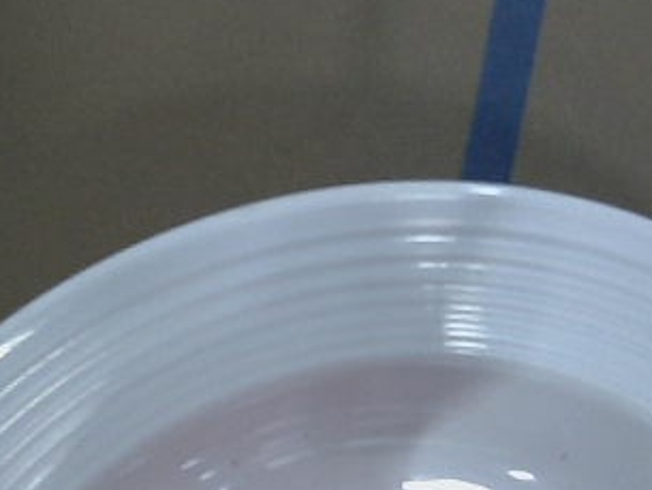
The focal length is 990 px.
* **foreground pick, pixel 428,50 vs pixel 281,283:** pixel 281,283
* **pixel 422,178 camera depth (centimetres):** 18.9
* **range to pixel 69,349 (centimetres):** 14.4
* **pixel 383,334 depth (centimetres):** 15.9
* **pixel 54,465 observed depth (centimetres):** 14.8
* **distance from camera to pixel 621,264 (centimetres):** 16.0
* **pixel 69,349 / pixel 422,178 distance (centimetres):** 7.7
